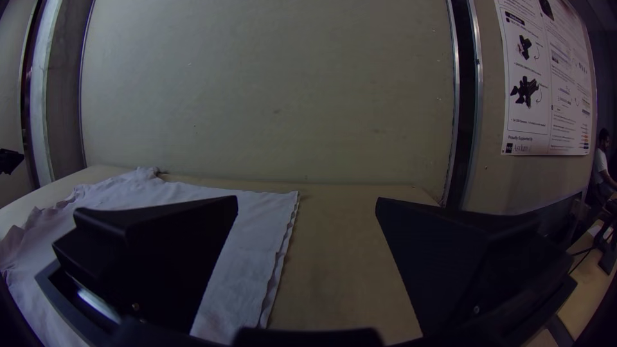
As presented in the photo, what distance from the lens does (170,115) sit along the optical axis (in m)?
0.58

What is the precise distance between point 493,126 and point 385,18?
1.497 ft

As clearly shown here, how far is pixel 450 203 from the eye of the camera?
55.4cm

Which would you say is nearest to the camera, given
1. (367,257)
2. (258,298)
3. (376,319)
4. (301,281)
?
(376,319)

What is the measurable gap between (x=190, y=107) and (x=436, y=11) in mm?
770

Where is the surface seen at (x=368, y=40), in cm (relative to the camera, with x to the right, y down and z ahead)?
(15.7, -27.3, 50.5)

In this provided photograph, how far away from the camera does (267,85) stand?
21.52 inches

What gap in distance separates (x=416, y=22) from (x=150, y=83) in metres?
0.82

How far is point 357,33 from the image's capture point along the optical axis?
504 millimetres

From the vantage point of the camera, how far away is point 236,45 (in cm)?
53.2

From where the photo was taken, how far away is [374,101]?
53.2cm

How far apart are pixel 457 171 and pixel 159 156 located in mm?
927

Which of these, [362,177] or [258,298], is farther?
[362,177]

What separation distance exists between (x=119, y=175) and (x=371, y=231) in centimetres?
77.2

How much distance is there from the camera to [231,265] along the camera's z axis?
247 mm

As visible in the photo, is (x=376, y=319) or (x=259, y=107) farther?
(x=259, y=107)

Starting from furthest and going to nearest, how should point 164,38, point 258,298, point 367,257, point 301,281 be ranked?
point 164,38
point 367,257
point 301,281
point 258,298

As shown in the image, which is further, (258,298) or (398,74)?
(398,74)

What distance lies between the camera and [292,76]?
0.54 metres

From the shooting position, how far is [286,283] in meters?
0.23

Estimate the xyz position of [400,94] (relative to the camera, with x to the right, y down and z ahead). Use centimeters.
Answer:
(23.9, -13.3, 52.4)

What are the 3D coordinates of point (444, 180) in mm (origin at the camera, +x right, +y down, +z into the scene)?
(401, 99, 553)

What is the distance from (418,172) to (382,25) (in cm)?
40.9
